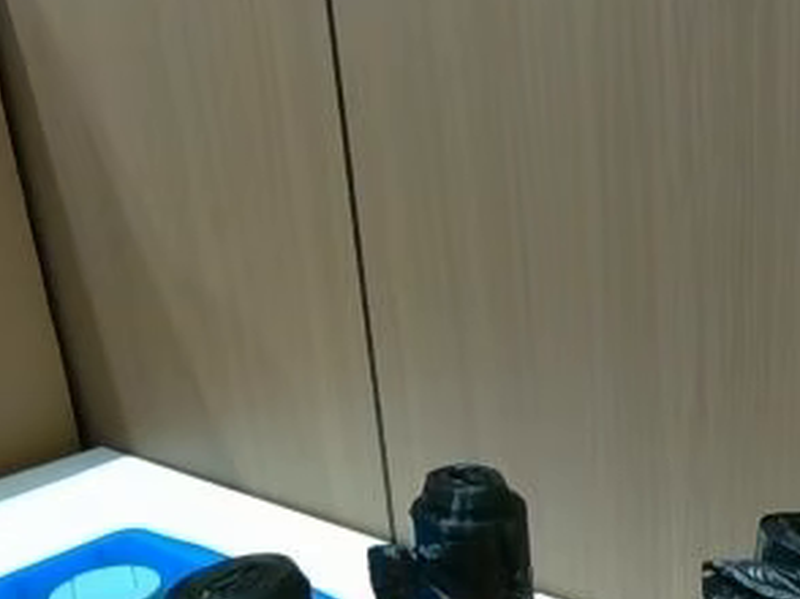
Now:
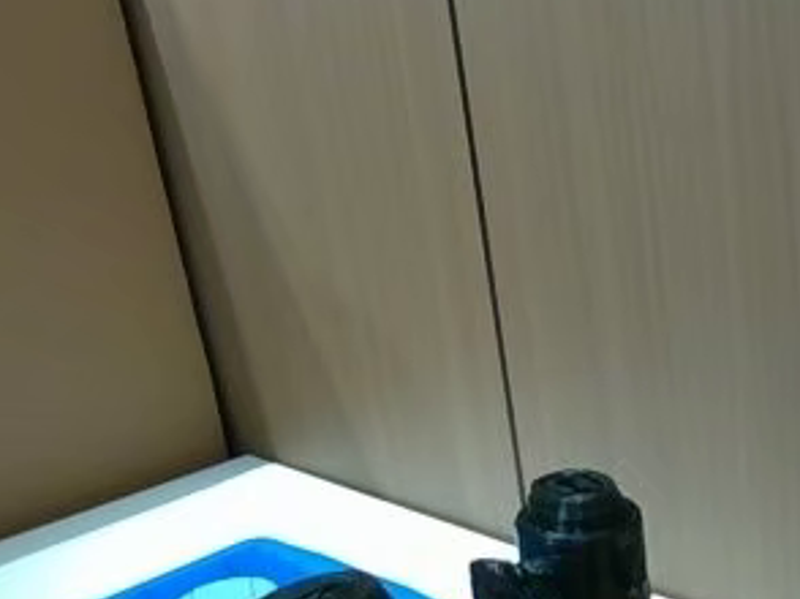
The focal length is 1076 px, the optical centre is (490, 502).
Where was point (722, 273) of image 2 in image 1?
[586, 285]
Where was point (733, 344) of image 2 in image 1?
[594, 351]
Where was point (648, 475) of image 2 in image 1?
[512, 471]
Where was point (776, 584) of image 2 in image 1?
[628, 572]
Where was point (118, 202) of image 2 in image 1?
out of view
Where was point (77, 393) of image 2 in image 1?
out of view
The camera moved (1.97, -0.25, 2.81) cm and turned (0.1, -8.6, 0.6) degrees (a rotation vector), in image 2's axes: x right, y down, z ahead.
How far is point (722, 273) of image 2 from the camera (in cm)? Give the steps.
Match in image 1: (586, 285)
Lens distortion: small
Without the rotation = (586, 285) rotated by (-0.1, 8.6, -0.6) degrees = (750, 280)
Disparity in x = 750 - 722 = 28 px
Pixels from centre = 750 - 490 = 260 px
Depth = (focal length * move right - pixels from centre * move ahead) / disparity = (1076 * 1.97 - 260 * 2.81) / 28 = (2119.72 - 730.6) / 28 = 1389.12 / 28 = 49.6 cm
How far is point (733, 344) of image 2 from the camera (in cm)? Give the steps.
Match in image 1: (594, 351)
Lens distortion: small
Without the rotation = (594, 351) rotated by (-0.1, 8.6, -0.6) degrees = (759, 347)
Disparity in x = 759 - 733 = 26 px
Pixels from centre = 759 - 490 = 269 px
Depth = (focal length * move right - pixels from centre * move ahead) / disparity = (1076 * 1.97 - 269 * 2.81) / 26 = (2119.72 - 755.89) / 26 = 1363.83 / 26 = 52.5 cm
